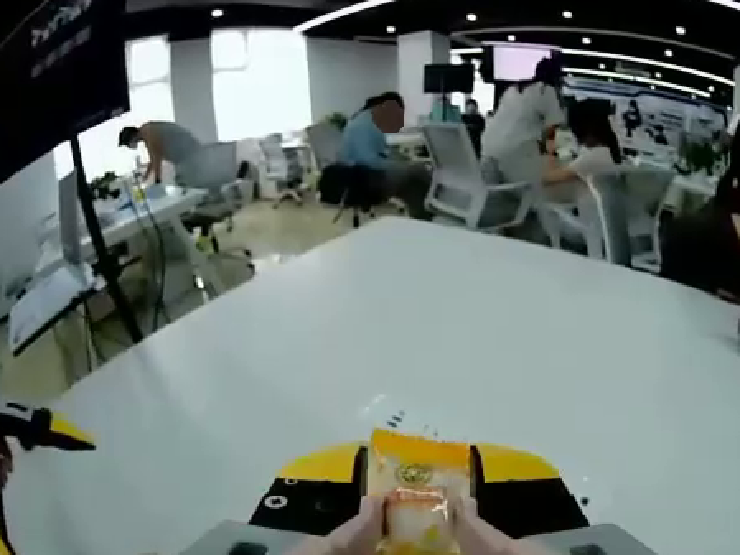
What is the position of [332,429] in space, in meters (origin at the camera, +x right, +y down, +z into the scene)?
(-0.048, 0.175, 0.379)

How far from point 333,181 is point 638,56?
19.333ft

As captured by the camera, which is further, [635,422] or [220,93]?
[220,93]

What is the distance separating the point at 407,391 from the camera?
422mm

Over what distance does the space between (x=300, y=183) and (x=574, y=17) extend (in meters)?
4.678

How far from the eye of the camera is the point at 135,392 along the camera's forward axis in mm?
444

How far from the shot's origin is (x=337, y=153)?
97.08 inches

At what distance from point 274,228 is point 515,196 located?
2.589m

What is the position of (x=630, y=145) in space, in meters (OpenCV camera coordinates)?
(4.102, -2.200, 4.177)

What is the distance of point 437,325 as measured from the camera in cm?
53.7

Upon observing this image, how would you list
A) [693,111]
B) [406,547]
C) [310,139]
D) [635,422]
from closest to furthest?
[406,547], [635,422], [310,139], [693,111]

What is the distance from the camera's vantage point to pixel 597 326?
0.474 metres

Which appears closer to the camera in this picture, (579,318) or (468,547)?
(468,547)

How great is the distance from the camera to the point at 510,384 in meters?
0.404

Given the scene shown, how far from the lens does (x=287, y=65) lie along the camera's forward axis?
15.291ft

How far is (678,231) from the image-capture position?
0.622 meters

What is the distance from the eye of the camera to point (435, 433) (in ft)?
1.163

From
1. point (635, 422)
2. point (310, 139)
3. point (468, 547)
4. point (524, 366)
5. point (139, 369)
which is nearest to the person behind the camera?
point (468, 547)

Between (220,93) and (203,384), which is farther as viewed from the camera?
(220,93)

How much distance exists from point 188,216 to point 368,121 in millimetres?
1481

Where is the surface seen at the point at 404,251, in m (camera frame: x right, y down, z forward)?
(0.080, -0.061, 0.810)

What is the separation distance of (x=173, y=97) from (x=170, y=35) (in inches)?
36.60

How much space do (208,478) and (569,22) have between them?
6068 millimetres
